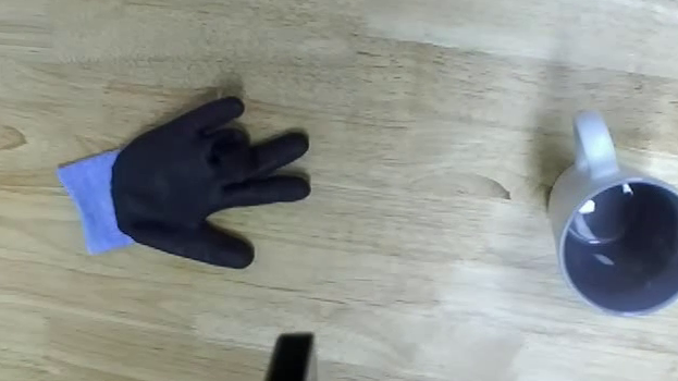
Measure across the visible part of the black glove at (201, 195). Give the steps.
Actual span ~ 11.3 cm
Edges: (170, 254), (239, 124)
Span in the image = sqrt((239 - 170)**2 + (254 - 124)**2) = 147 px
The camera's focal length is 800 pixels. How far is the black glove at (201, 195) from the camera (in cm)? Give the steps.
Distance from the camera = focal length * actual span / span in the image = 800 * 11.3 / 147 = 61.5 cm
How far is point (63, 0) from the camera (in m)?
0.579
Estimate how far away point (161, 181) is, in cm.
59.5
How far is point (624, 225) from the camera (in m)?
0.586
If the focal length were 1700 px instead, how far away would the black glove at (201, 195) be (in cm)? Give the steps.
Distance from the camera = focal length * actual span / span in the image = 1700 * 11.3 / 147 = 130.7 cm
